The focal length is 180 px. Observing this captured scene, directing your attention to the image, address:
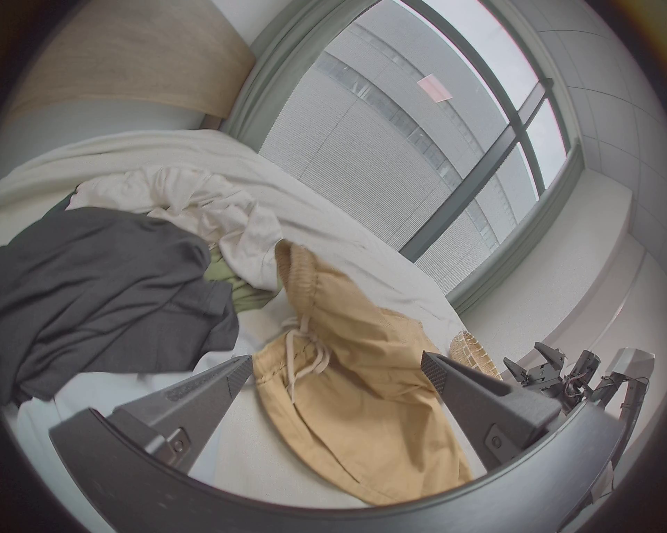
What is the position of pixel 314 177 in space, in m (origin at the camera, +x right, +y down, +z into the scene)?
(-0.117, -0.584, 1.095)

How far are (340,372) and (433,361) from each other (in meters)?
0.160

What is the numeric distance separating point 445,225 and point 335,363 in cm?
142.4

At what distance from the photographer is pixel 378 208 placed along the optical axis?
1260 millimetres

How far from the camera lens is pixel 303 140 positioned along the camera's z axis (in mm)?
970

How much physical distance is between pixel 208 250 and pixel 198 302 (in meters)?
0.070

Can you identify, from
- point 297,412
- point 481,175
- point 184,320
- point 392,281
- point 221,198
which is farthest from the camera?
point 481,175

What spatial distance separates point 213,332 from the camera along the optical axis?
0.135 metres

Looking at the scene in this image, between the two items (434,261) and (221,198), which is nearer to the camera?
(221,198)

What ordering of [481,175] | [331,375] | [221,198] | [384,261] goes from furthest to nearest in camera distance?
[481,175] → [384,261] → [221,198] → [331,375]

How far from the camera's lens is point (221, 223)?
217 millimetres

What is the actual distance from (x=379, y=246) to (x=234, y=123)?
1091 mm

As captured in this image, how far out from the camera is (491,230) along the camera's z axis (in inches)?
52.67

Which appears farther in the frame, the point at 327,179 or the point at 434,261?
the point at 434,261

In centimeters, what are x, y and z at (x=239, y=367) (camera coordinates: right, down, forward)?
(-4.6, 5.0, 7.6)

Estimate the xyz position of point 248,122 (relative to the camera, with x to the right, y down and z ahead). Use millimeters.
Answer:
(-464, -800, 773)

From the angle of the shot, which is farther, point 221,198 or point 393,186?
point 393,186

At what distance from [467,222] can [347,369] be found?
1649 millimetres

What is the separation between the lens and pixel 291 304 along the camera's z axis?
0.192m

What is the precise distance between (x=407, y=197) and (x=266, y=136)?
1039 mm

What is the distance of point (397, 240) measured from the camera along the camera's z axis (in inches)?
55.88

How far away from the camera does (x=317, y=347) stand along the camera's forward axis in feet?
0.681

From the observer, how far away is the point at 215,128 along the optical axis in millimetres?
741
